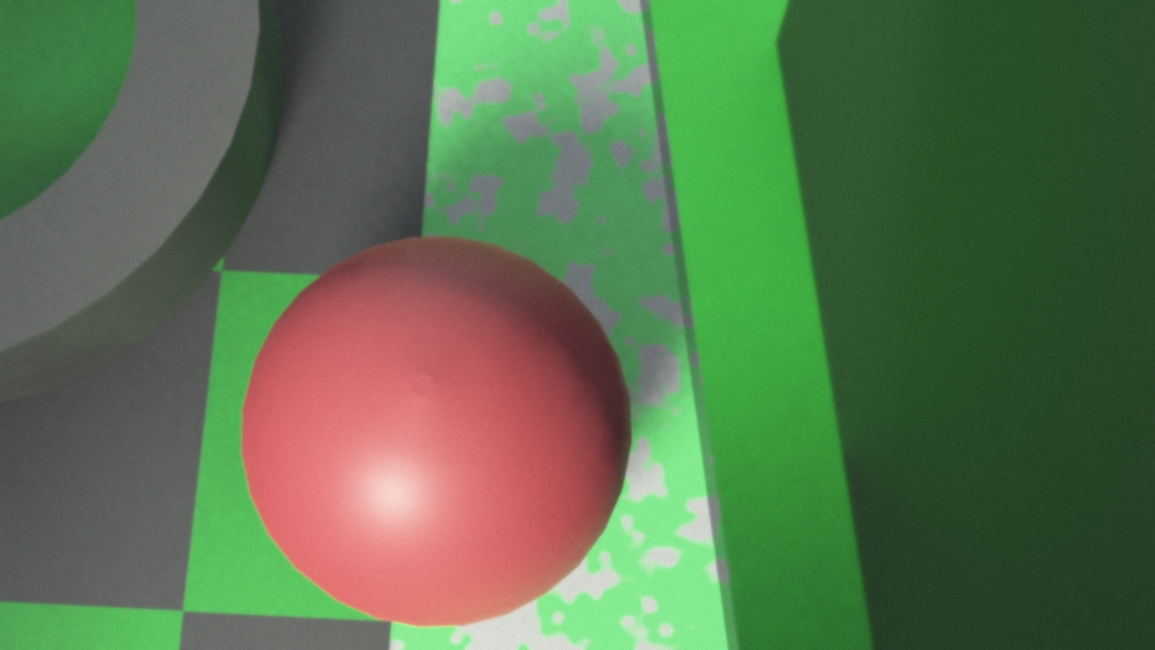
From where the camera sits, does the spot at x=123, y=616 lie nearer than the ball @ x=436, y=431? Return JSON. Answer: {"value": false}
Give the depth of the spot at x=274, y=70 relative to the camera. Answer in cm. Return JSON. Answer: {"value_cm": 26.6}
Distance of the spot at x=355, y=261 from the lens? Answer in cm. Return JSON. Answer: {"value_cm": 22.0}
Compare the spot at x=42, y=416 with the spot at x=620, y=455: which one is closer to the camera? Return JSON. Answer: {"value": "spot at x=620, y=455"}
The spot at x=445, y=358 is how far from the camera? Answer in cm. Return JSON. Answer: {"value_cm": 20.4}
What's the spatial distance between the spot at x=274, y=70 and the spot at x=123, y=616? Answer in cm. Return JSON. Answer: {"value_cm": 9.3}
